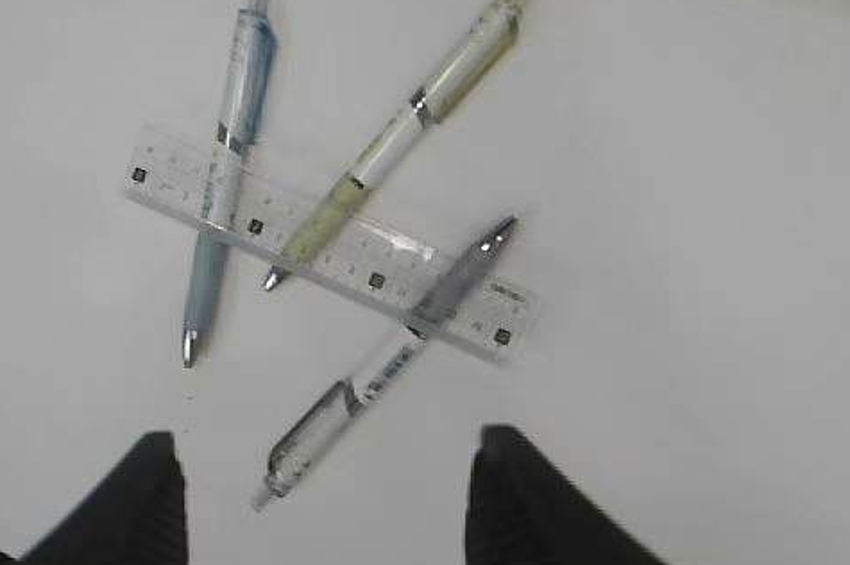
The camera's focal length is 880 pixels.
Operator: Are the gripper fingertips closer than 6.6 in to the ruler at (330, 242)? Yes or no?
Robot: No.
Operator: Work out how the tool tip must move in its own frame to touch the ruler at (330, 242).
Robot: 0.3 in to the right, 2.1 in down, 8.1 in forward.
